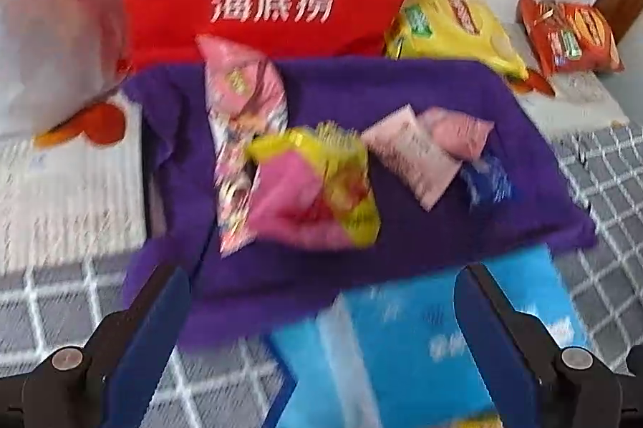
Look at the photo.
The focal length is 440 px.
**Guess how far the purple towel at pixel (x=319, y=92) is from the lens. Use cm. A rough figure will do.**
38 cm.

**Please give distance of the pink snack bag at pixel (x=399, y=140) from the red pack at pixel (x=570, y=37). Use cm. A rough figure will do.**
35 cm.

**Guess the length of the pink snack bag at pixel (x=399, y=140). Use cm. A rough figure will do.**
8 cm.

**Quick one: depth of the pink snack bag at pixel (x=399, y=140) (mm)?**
352 mm.

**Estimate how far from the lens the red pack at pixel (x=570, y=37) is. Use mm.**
514 mm.

